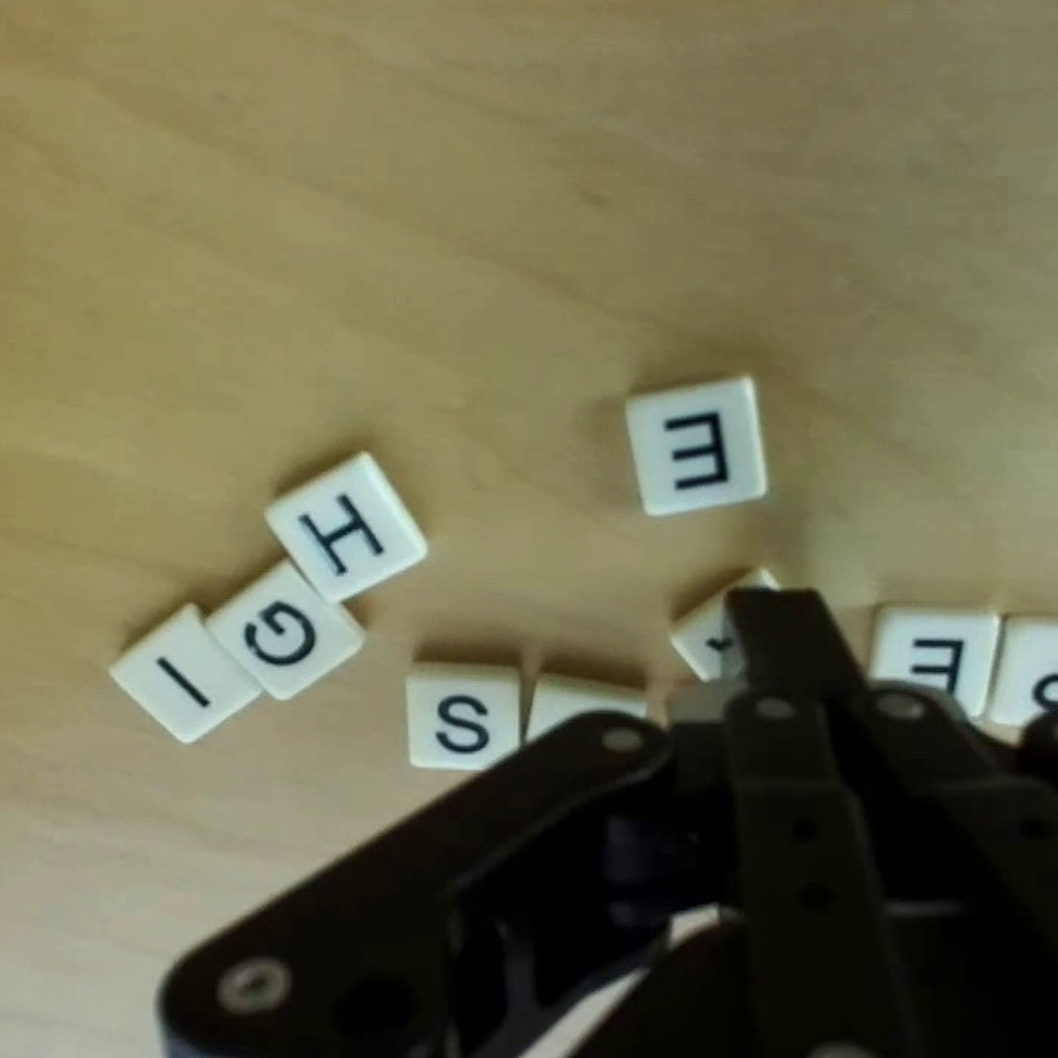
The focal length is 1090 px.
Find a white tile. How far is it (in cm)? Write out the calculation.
Pixel: (693, 426)
Edges: (633, 459), (760, 435)
Span in pixels = sqrt((760 - 633)^2 + (459 - 435)^2) = 129 px
Physical span: about 1.9 cm
Distance = focal length * physical span / span in pixels = 1090 * 1.9 / 129 = 16.1 cm
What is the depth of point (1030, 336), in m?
0.157
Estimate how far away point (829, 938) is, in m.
0.083
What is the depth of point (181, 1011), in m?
0.081
